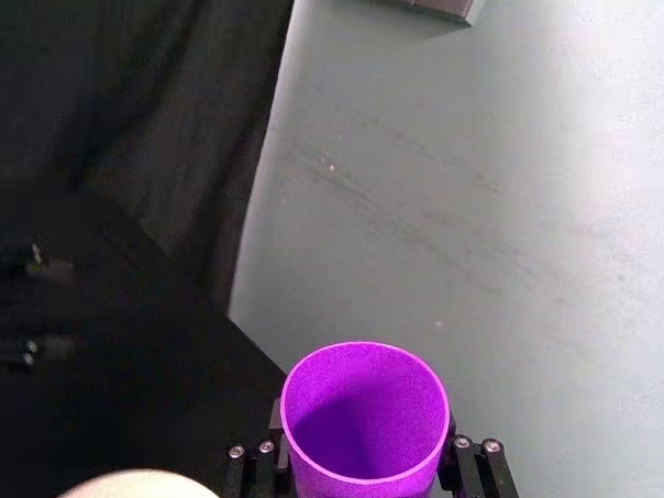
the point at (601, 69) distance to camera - 0.555 meters
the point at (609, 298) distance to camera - 0.570 meters
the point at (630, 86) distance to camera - 0.539 meters
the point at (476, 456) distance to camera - 0.135 meters
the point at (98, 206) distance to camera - 0.749 meters
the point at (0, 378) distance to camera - 0.398 meters
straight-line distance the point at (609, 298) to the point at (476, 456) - 0.541 meters
